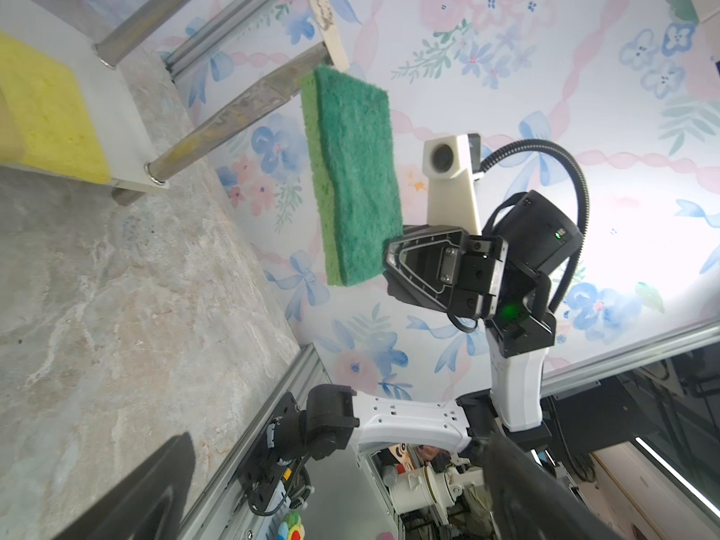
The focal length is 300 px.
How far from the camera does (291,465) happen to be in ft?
1.668

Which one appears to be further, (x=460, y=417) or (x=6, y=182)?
(x=460, y=417)

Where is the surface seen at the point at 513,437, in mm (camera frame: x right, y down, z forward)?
(225, 232, 460)

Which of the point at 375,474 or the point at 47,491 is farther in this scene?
the point at 375,474

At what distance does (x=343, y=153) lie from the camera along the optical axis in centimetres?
17.8

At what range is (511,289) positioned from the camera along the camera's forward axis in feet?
1.112

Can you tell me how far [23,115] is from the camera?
0.789ft

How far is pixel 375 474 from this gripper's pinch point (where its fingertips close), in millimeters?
898

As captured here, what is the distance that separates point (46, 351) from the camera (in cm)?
25.5

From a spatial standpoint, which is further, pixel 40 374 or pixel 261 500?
pixel 261 500

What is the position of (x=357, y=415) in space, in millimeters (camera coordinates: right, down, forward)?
(-6, 207, 456)

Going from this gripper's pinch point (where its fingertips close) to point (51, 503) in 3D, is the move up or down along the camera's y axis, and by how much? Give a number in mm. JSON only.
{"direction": "down", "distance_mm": 122}

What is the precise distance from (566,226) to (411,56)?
1.804 feet

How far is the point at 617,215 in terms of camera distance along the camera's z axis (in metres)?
0.662

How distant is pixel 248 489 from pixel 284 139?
26.29 inches

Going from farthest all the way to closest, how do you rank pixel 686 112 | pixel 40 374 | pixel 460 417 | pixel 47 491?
pixel 686 112 > pixel 460 417 > pixel 40 374 > pixel 47 491

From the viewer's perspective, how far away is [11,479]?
204mm

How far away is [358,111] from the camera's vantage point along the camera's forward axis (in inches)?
7.39

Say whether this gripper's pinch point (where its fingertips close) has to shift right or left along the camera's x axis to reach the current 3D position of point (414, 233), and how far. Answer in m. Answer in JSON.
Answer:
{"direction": "right", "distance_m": 0.049}

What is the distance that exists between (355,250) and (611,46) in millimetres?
748

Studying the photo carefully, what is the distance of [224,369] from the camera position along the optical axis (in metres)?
0.458

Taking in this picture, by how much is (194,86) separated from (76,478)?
0.797 meters

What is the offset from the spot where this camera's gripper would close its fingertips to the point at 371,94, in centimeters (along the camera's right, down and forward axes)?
(1.4, -15.7, 10.2)

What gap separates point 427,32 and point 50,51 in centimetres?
64.1

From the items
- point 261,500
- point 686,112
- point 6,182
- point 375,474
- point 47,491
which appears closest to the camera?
point 47,491

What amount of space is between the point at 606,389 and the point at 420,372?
1.557ft

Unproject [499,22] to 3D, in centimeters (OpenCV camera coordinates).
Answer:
(27.7, -46.3, 64.1)
